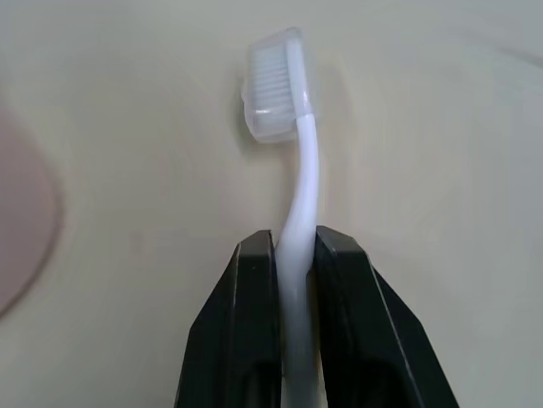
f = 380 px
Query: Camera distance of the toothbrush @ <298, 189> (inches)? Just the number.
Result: 3.8
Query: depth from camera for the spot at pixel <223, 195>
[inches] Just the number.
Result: 4.9
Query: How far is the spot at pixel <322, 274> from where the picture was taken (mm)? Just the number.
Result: 76
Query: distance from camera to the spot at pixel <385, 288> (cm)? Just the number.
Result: 6.8
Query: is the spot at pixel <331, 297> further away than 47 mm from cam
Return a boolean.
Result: true
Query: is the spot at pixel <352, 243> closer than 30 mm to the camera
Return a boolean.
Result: false
